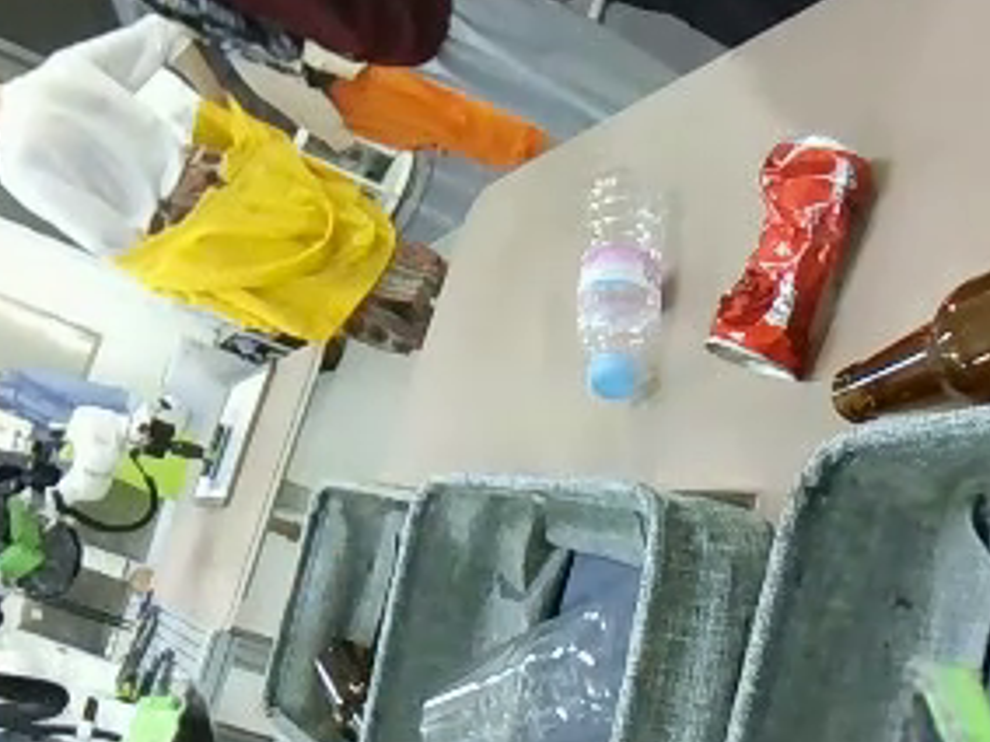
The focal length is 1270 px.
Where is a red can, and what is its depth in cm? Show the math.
Pixel: (767, 327)
Endpoints: (753, 369), (830, 140)
Apparent size = √((830 − 753)² + (369 − 140)²) = 242 px
Physical size ≈ 12.7 cm
Distance = focal length × physical size / apparent size = 1270 × 12.7 / 242 = 66.6 cm
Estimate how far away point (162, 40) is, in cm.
269.8
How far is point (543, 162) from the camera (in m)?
1.15
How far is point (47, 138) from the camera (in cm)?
240.4
